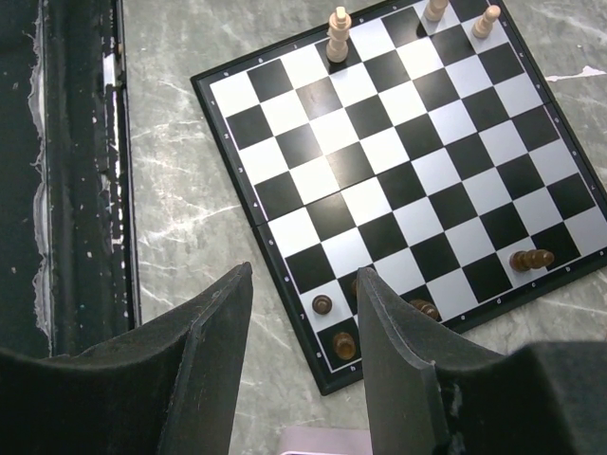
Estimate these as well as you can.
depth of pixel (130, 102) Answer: About 36.8 centimetres.
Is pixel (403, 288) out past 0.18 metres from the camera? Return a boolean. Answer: true
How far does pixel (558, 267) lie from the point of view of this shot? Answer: Pixel (558, 267) sits about 32.2 centimetres away.
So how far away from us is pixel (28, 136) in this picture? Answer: It's roughly 36.1 centimetres from the lens.
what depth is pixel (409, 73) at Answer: The camera is 34.7 centimetres from pixel (409, 73).
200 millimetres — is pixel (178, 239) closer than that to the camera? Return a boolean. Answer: false
